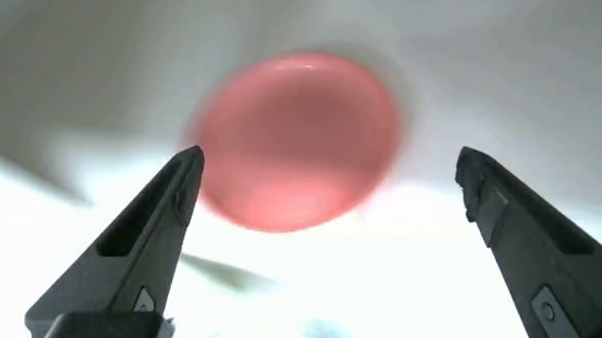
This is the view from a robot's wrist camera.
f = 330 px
[request] Taking the spot at x=549, y=164 as the reference, how far behind it is the spot at x=147, y=96 in depth? I need it in cm.
[reply] 11.4 centimetres
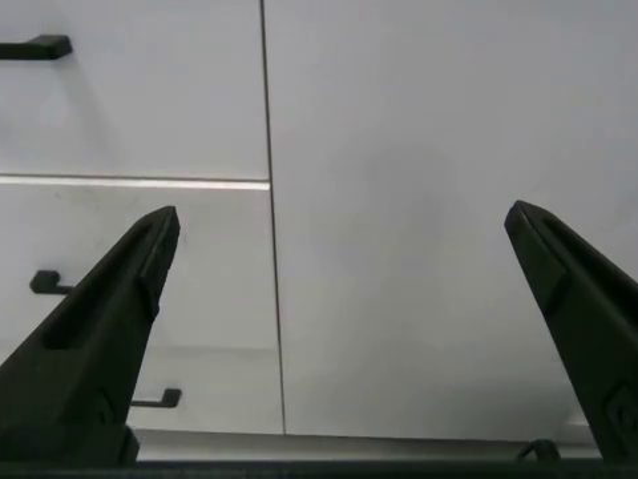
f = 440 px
[request] Taking the spot at x=239, y=245 as the reference, how far behind it is the spot at x=285, y=345 in depth? I need it in cm.
[reply] 9.0 centimetres
